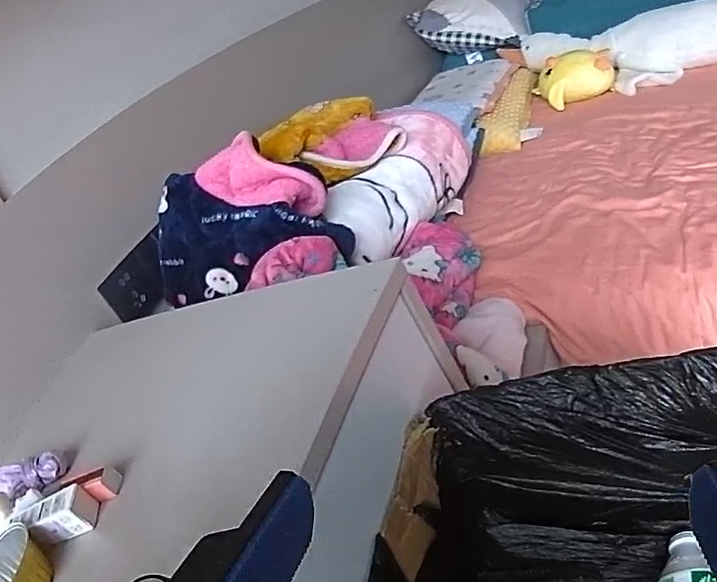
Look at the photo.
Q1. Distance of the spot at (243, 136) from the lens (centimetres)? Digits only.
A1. 70.7

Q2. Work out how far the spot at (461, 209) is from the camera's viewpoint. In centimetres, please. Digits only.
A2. 103.5

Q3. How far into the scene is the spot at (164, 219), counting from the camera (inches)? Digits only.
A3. 29.5

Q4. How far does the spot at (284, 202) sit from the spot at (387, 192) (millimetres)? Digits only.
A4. 223

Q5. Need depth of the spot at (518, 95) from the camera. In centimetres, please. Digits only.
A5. 138.8

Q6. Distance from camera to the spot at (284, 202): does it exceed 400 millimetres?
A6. yes

